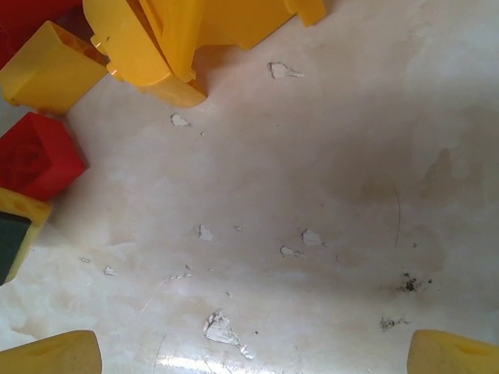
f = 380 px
What translation, sideways and vertical only, points the jaws at the yellow brick at [49, 65]?
left by 0.091 m / up by 0.055 m
Tell me the sideways distance I'd have to cover to line up with the held red brick at [29, 157].
left by 0.105 m
need the TCP aimed at the held red brick at [29, 157], camera frame up or down?
up
Would the gripper still be short of the yellow brick at [49, 65] after advancing 0.2 m in the direction it points? (yes/no)
no
